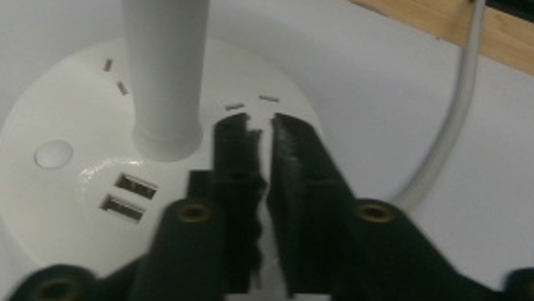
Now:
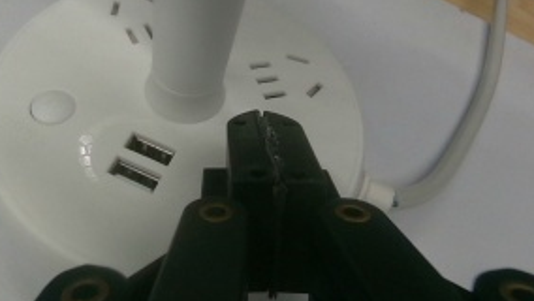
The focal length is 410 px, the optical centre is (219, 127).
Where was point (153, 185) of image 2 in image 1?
[138, 216]
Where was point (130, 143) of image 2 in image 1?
[120, 182]
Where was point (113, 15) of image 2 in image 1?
[106, 71]
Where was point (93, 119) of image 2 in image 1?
[87, 163]
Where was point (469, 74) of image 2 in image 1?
[444, 98]
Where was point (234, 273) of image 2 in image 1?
on the gripper
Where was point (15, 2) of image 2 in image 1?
[27, 62]
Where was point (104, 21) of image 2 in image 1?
[98, 77]
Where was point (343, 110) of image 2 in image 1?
hidden
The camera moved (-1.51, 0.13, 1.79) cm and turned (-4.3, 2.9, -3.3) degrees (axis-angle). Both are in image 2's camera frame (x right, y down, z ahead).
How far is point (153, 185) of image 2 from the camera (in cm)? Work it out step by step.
In image 1: (138, 216)
Lens distortion: small
Corrected for the turn = (138, 216) rotated by (4.3, -2.9, 3.3) degrees = (113, 180)
Parallax in x = 113 − 153 = -40 px
Pixels from centre = 113 − 219 = -106 px
Depth = (focal length × move right − pixels from centre × move ahead) / parallax = (410 × (-1.51) − (-106) × 1.79) / (-40) = (-619.1 − (-189.74)) / (-40) = -429.36 / (-40) = 10.7 cm
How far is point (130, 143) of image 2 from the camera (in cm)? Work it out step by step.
In image 1: (120, 182)
Lens distortion: small
Corrected for the turn = (120, 182) rotated by (4.3, -2.9, 3.3) degrees = (96, 145)
Parallax in x = 96 − 130 = -34 px
Pixels from centre = 96 − 219 = -123 px
Depth = (focal length × move right − pixels from centre × move ahead) / parallax = (410 × (-1.51) − (-123) × 1.79) / (-34) = (-619.1 − (-220.17)) / (-34) = -398.93 / (-34) = 11.7 cm
